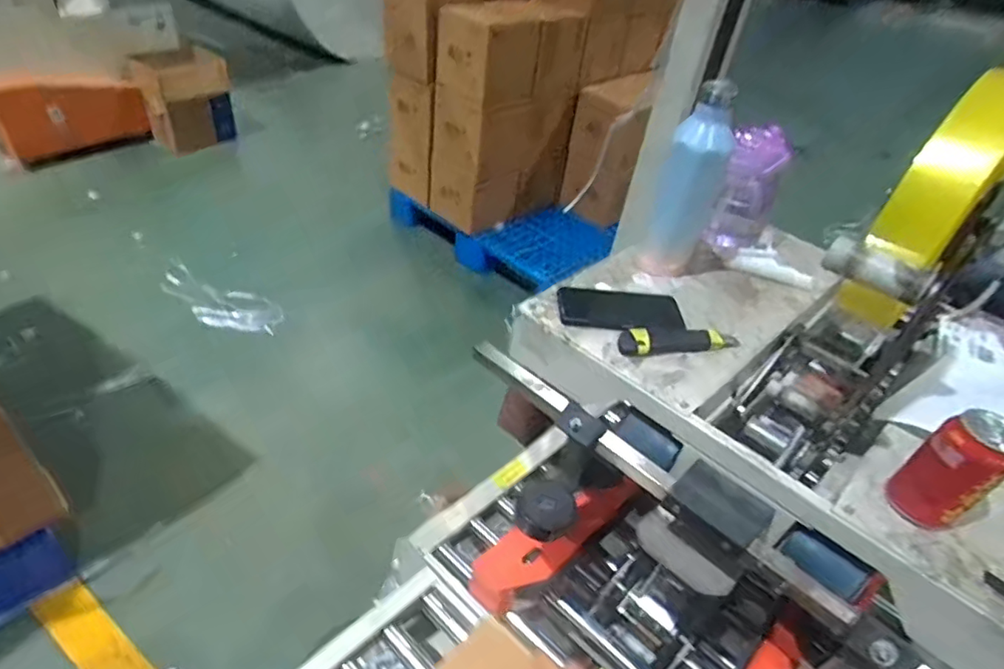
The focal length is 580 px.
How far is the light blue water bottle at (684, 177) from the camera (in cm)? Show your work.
Edges: (718, 79), (666, 275)
Physical size ≈ 27.5 cm
Apparent size = sqrt((718 - 666)^2 + (275 - 79)^2) = 203 px
Depth = focal length * physical size / apparent size = 580 * 27.5 / 203 = 78.6 cm
